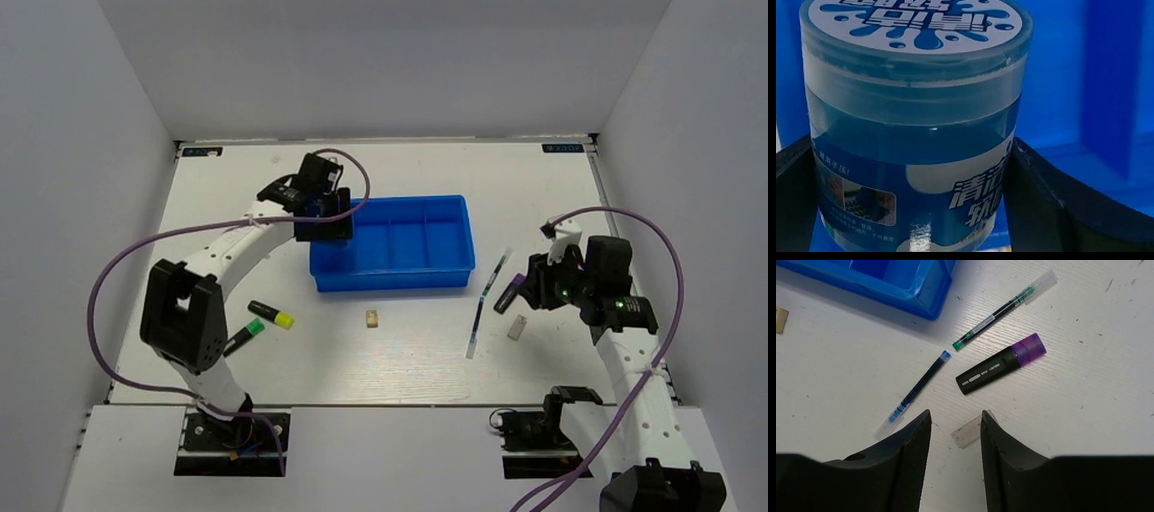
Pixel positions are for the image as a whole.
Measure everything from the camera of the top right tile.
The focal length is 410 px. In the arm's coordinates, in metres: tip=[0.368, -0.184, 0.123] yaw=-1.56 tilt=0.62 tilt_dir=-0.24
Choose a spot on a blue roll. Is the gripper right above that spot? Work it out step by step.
Blue roll: pixel (915, 106)
Going straight down, the gripper lands at: (912, 144)
Error right in the image ≈ -0.006 m
Error up in the image ≈ 0.030 m
Image right, in the arm's axes = (cos(yaw), sin(yaw)) = (cos(-1.56), sin(-1.56)) = (0.011, -1.000)
Image up, in the arm's axes = (-sin(yaw), cos(yaw)) = (1.000, 0.011)
Move = error right × image right + error up × image up = -0.006 × (0.011, -1.000) + 0.030 × (1.000, 0.011) = (0.030, 0.006) m
Target = tip + move = (0.368, -0.184) + (0.030, 0.006) = (0.398, -0.178) m
Length of the move = √(0.030² + 0.006²) = 0.031 m
Lined up (within 0.02 m)? 0.031 ≥ 0.02, so no
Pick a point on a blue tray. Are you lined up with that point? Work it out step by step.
Blue tray: pixel (1124, 0)
Going straight down, the gripper lands at: (912, 144)
Error right in the image ≈ 0.125 m
Error up in the image ≈ 0.047 m
Image right, in the arm's axes = (cos(yaw), sin(yaw)) = (cos(-1.56), sin(-1.56)) = (0.011, -1.000)
Image up, in the arm's axes = (-sin(yaw), cos(yaw)) = (1.000, 0.011)
Move = error right × image right + error up × image up = 0.125 × (0.011, -1.000) + 0.047 × (1.000, 0.011) = (0.048, -0.124) m
Target = tip + move = (0.368, -0.184) + (0.048, -0.124) = (0.416, -0.308) m
Length of the move = √(0.048² + (-0.124)²) = 0.133 m
Lined up (within 0.02 m)? 0.133 ≥ 0.02, so no
